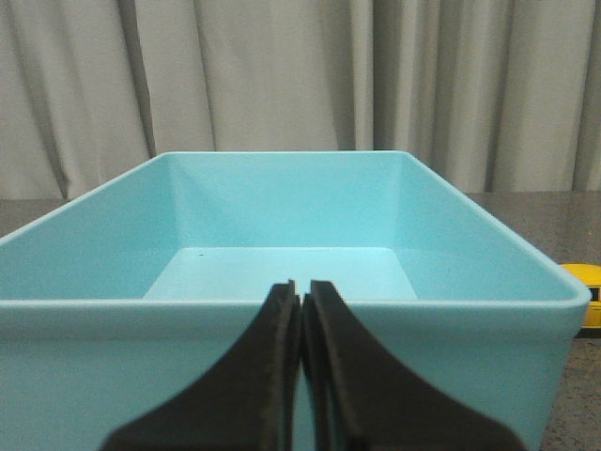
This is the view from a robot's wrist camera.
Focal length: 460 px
which farther the spot at pixel x=377, y=356 vs the spot at pixel x=33, y=331 = spot at pixel x=33, y=331
the spot at pixel x=148, y=208 vs the spot at pixel x=545, y=356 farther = spot at pixel x=148, y=208
measured depth of the spot at pixel x=502, y=334 (m) = 0.153
which nearer the spot at pixel x=283, y=106 vs the spot at pixel x=320, y=314 = spot at pixel x=320, y=314
